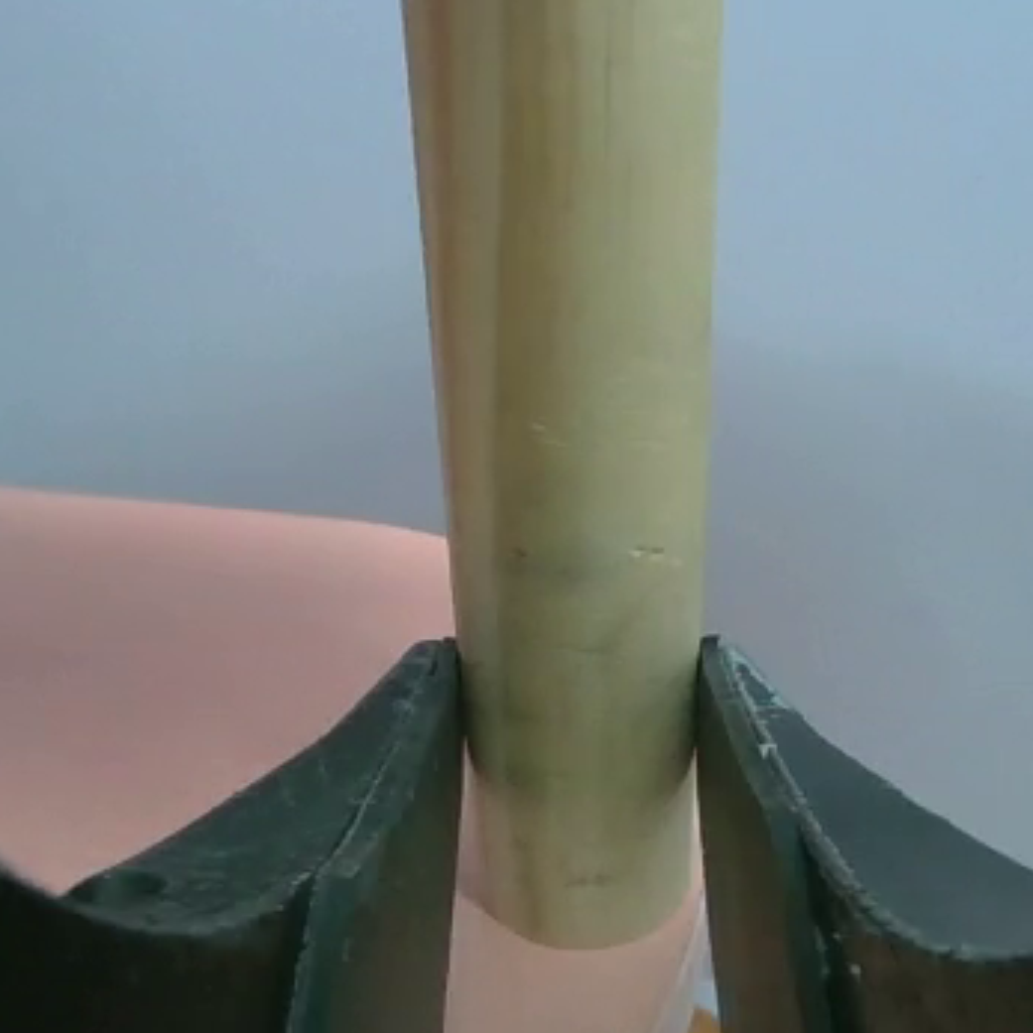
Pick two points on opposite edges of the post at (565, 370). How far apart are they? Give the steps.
Real span: about 2.7 cm
Endpoints: (439, 370), (710, 370)
Span in the image = 710 - 439 = 271 px
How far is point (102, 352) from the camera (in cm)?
47.2
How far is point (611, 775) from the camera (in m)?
0.13
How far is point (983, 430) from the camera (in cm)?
26.8
